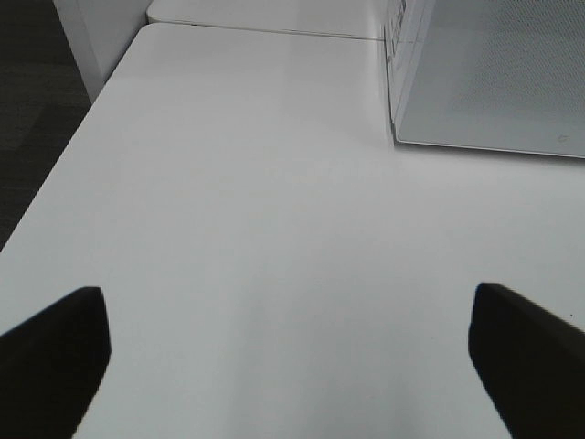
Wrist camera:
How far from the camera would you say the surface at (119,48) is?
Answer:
Around 60.9 centimeters.
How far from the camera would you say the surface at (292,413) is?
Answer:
Around 29.8 centimeters.
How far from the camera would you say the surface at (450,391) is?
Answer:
Around 31.0 centimeters.
